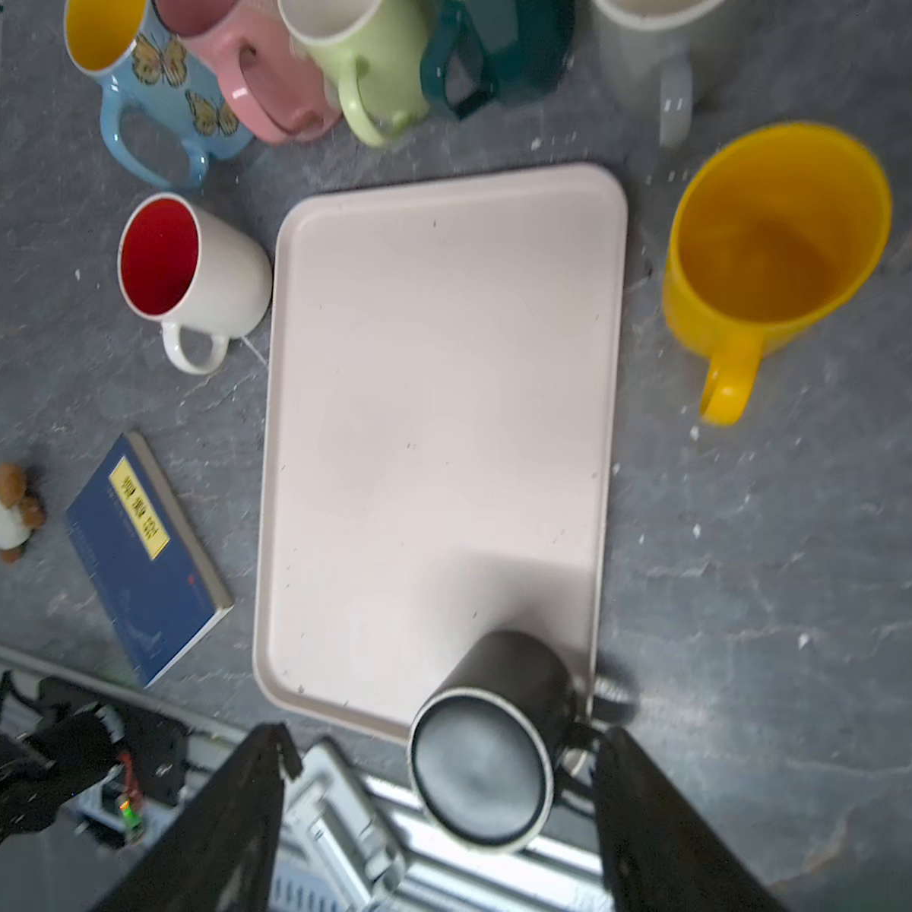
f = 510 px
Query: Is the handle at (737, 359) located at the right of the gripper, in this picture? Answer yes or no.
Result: Yes.
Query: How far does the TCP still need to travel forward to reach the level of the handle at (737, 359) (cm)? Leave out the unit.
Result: 17.1
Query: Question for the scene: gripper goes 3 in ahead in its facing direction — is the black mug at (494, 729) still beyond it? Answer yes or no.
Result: Yes.
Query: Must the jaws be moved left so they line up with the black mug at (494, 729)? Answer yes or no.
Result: No.
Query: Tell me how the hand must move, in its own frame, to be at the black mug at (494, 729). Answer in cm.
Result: right 2.4; down 14.5; forward 11.3
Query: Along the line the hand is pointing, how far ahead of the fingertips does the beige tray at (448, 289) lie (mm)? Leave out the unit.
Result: 325
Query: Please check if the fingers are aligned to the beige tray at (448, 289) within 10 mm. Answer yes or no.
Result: No.
